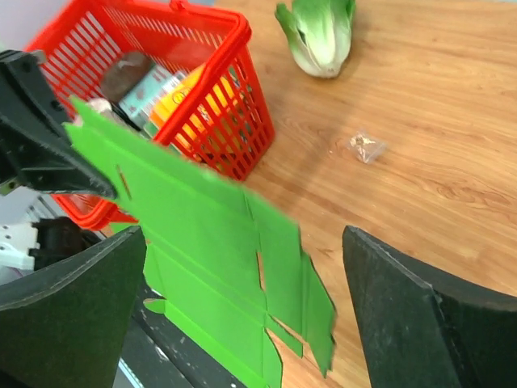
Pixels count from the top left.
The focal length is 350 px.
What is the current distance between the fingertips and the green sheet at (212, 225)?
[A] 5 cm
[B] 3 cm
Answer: [A]
